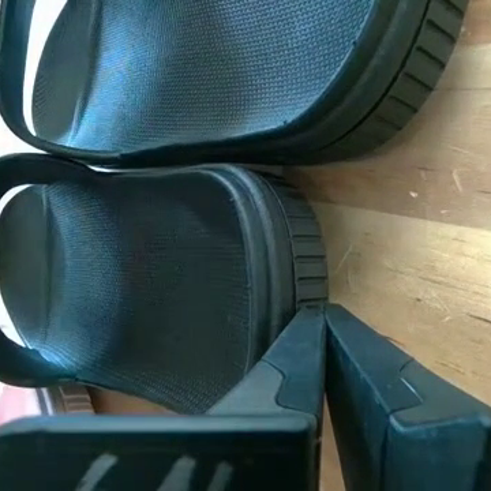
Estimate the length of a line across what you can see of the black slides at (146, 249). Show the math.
Physical size ≈ 7.8 cm
Edges: (139, 396), (151, 170)
Apparent size = √((151 - 139)² + (396 - 170)²) = 226 px
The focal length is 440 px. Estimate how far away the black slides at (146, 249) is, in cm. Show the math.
Distance = focal length × physical size / apparent size = 440 × 7.8 / 226 = 15.2 cm
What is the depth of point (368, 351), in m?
0.08
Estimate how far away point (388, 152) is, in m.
0.11
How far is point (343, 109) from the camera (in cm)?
10.3
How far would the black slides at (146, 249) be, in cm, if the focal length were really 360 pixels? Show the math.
Distance = focal length × physical size / apparent size = 360 × 7.8 / 226 = 12.4 cm
